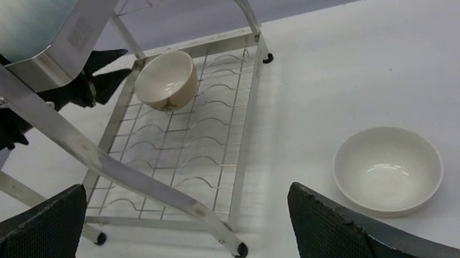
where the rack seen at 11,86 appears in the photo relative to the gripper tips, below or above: Above.
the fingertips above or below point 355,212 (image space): Above.
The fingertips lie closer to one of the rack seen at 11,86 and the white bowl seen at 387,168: the rack.
